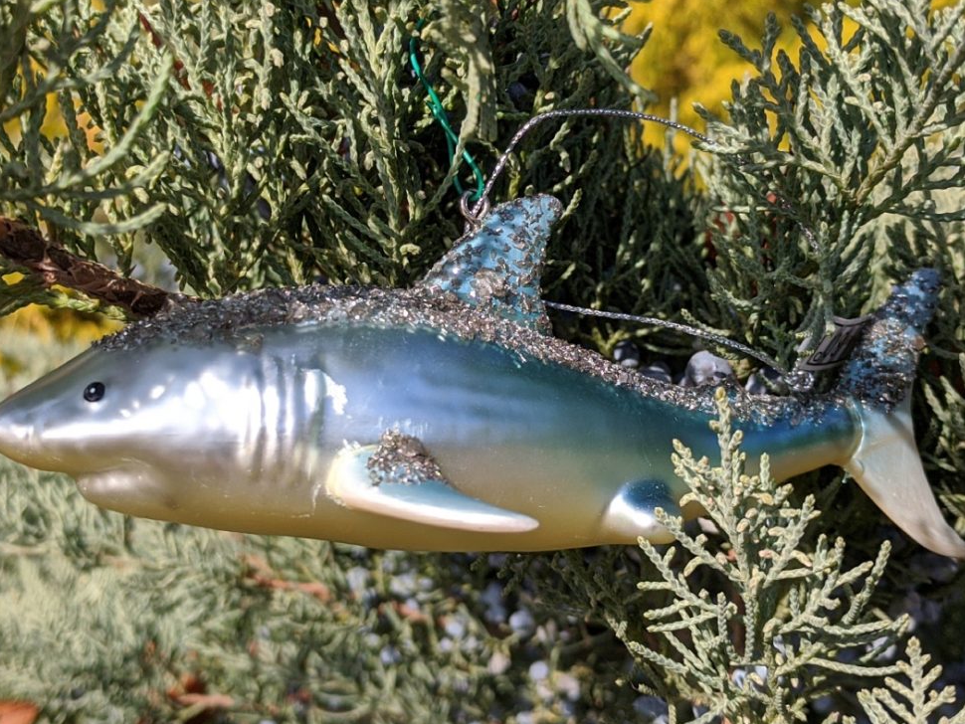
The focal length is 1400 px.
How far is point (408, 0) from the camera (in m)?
0.209
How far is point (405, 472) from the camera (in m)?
0.174
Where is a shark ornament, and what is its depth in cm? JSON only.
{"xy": [440, 415], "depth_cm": 18.1}
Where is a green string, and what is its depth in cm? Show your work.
Pixel: (442, 116)
Edge pixels: (409, 40), (478, 199)
Span in the image = √((478 − 409)² + (199 − 40)²) = 173 px
Physical span ≈ 2.6 cm
Distance = focal length × physical span ÷ span in the image = 1400 × 2.6 ÷ 173 = 21.0 cm
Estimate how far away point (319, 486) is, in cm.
17.8
